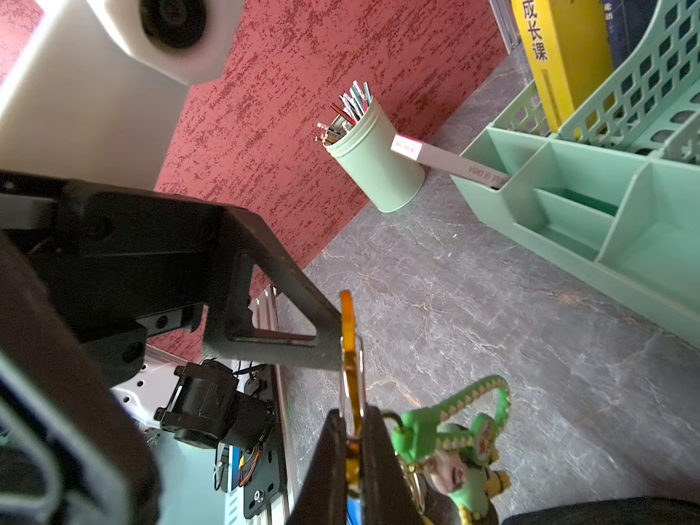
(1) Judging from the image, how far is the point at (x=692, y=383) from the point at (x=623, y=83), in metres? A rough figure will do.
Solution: Somewhere around 0.24 m.
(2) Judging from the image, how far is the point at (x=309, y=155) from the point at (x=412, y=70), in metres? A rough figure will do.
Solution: Somewhere around 0.25 m.
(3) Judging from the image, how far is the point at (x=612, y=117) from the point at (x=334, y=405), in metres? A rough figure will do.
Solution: Somewhere around 0.42 m.
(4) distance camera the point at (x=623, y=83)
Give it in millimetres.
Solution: The point at (x=623, y=83) sits about 269 mm away.
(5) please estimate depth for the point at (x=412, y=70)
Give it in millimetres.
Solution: Around 571 mm.
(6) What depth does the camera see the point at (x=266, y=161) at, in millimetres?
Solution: Somewhere near 569 mm.
